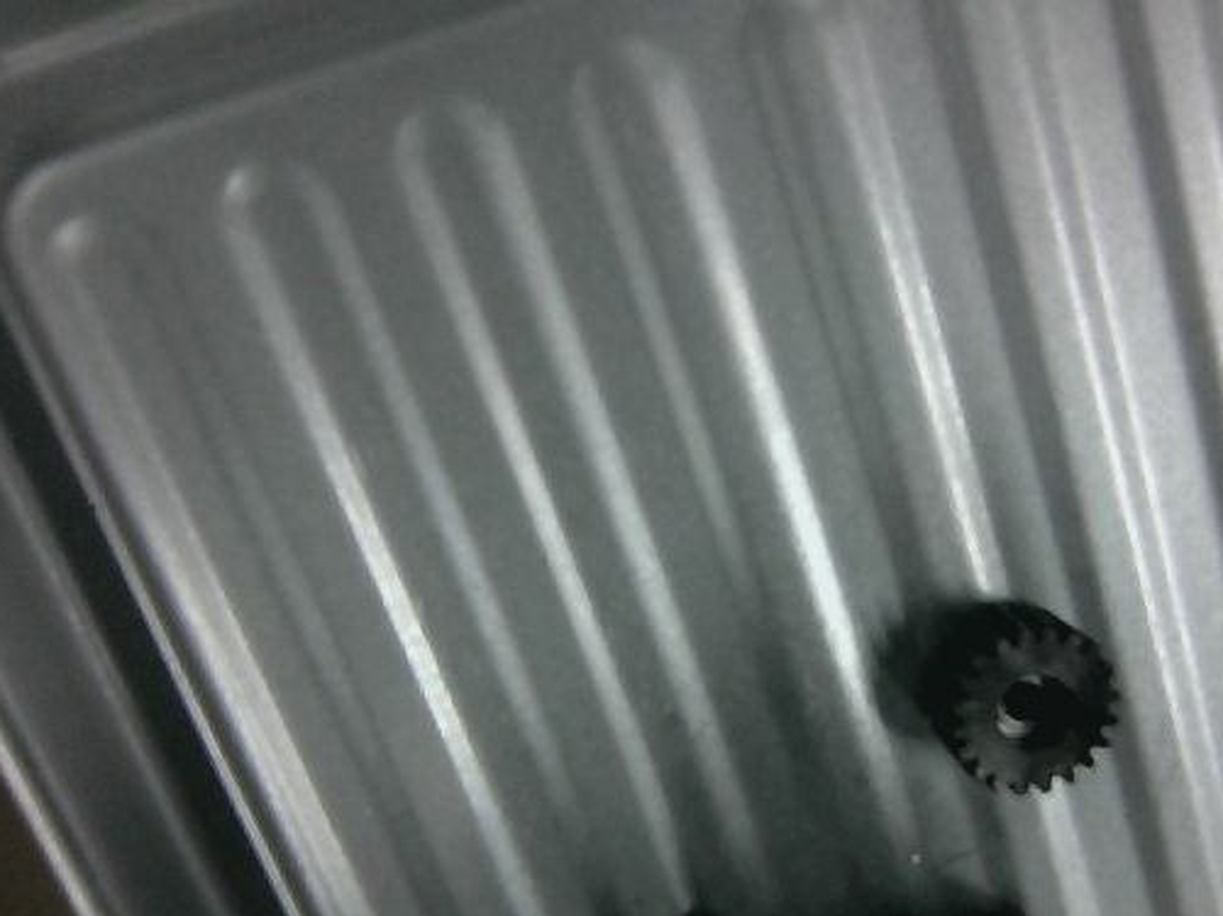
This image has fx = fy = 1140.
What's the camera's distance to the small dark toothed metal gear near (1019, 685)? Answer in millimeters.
The depth is 137 mm.
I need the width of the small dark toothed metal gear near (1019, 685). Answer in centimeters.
roughly 2.1 cm
